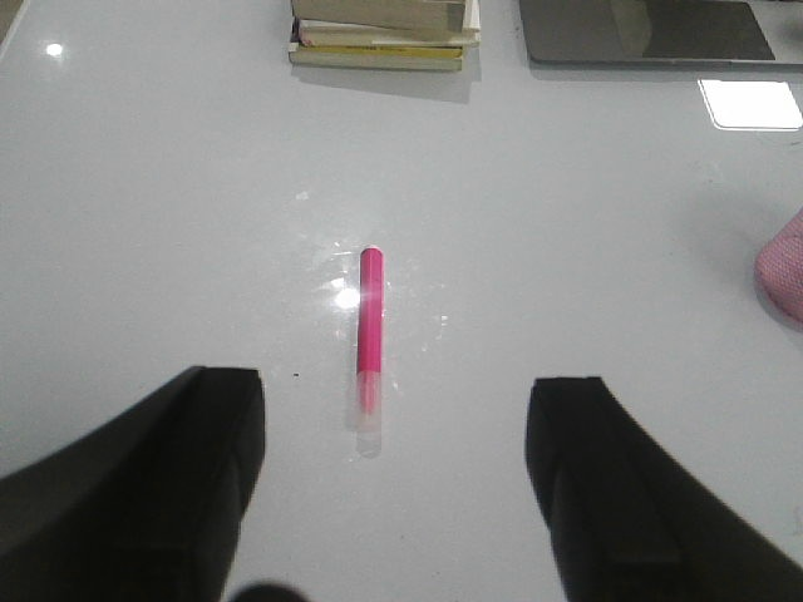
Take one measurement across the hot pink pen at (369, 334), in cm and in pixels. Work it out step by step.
Real size ≈ 12.8 cm
Opposite edges: (368, 430), (371, 246)
Apparent size = √((371 − 368)² + (430 − 246)²) = 184 px
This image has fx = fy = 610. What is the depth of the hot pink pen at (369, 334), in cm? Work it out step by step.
Distance = focal length × real size ÷ apparent size = 610 × 12.8 ÷ 184 = 42.4 cm
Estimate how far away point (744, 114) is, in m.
0.529
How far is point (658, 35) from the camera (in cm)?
56.8
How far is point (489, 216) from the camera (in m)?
0.466
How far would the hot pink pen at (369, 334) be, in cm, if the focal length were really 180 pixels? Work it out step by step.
Distance = focal length × real size ÷ apparent size = 180 × 12.8 ÷ 184 = 12.5 cm
